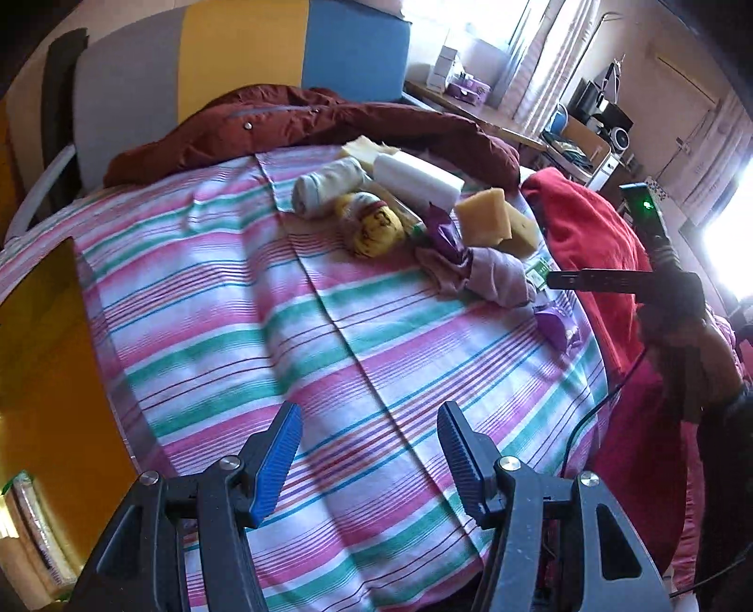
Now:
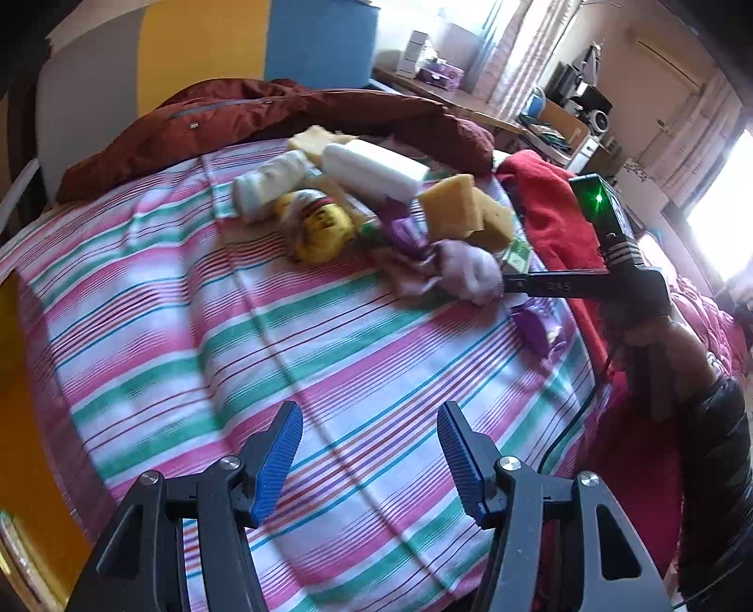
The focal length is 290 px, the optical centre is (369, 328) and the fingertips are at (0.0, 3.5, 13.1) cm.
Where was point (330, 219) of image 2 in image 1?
[386, 219]
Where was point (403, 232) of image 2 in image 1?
[445, 236]
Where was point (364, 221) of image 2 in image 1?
[413, 223]
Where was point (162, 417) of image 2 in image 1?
[225, 380]
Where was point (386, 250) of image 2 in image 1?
[430, 250]
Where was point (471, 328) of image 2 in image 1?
[501, 322]
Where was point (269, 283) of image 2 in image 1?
[330, 271]
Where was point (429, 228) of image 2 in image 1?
[464, 235]
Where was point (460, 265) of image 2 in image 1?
[488, 270]
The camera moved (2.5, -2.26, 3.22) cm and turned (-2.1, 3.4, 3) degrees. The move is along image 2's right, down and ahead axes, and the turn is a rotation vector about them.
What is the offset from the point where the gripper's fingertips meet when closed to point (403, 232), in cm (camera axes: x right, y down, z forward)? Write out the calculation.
Same point in image 1: (445, 236)
Lens distortion: too large to triangulate
Estimated depth ≈ 23.9 cm
Right of the camera ≈ 2.9 cm
Down from the camera ≈ -8.3 cm
Offset = (right, down, depth) - fingertips = (2.9, -8.3, 23.9) - (0.0, 3.5, 13.1) = (2.9, -11.8, 10.8) cm
Between the fingers? no
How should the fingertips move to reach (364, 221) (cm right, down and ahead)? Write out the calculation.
Same point in image 1: (413, 223)
Lens distortion: too large to triangulate
Estimated depth ≈ 22.9 cm
Right of the camera ≈ -0.4 cm
Down from the camera ≈ -9.0 cm
Offset = (right, down, depth) - fingertips = (-0.4, -9.0, 22.9) - (0.0, 3.5, 13.1) = (-0.4, -12.5, 9.8) cm
Between the fingers? no
